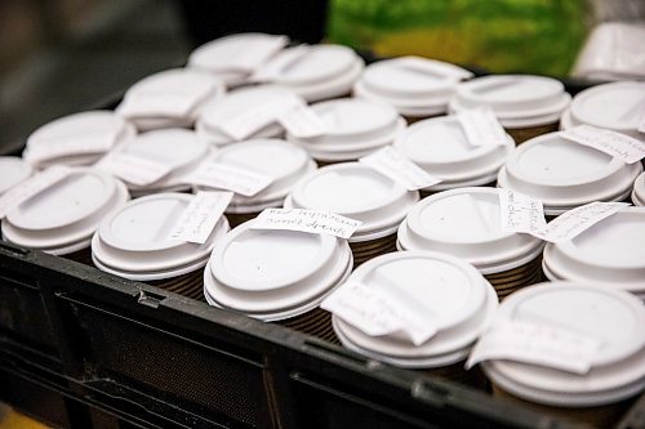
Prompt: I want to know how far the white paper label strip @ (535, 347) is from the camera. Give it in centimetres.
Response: ~62 cm

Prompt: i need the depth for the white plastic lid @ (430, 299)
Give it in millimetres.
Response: ~675 mm

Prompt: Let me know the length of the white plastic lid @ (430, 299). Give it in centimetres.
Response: ~9 cm

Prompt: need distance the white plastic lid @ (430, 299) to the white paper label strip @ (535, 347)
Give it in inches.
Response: ~3 in

